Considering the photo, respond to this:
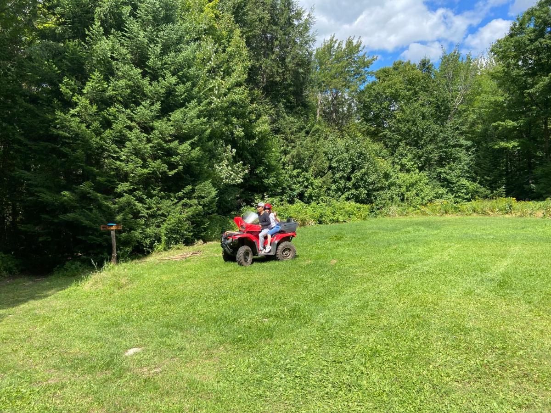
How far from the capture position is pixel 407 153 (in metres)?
28.8

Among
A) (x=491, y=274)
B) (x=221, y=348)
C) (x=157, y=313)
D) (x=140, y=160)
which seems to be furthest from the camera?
(x=140, y=160)

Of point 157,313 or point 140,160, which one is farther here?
point 140,160

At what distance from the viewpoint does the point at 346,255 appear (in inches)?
327

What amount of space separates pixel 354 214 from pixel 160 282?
573 inches

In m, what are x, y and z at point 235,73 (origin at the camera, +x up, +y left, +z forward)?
(7.20, 2.18, 17.44)

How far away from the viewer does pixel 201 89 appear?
15023mm

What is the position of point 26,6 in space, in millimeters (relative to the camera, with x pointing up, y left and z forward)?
(7800, 9717, 12555)

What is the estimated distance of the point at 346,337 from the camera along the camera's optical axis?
377 cm

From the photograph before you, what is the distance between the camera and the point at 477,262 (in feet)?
22.7

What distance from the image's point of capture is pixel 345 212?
63.1 feet

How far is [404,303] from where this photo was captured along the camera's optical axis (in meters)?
4.74

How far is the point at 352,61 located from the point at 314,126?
13.9 m

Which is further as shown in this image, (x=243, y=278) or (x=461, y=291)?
(x=243, y=278)

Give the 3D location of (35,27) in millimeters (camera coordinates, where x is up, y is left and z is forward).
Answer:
(7238, 9703, 12992)

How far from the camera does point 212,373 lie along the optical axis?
10.5ft

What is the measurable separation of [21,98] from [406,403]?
44.9ft

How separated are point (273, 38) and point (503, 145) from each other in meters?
19.7

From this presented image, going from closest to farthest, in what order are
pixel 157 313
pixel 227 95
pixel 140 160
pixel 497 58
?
pixel 157 313
pixel 140 160
pixel 227 95
pixel 497 58

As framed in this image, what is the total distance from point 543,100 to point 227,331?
96.8ft

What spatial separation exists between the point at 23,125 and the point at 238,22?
16.5 metres

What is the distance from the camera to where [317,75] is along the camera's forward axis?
1268 inches

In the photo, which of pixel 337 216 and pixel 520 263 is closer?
pixel 520 263
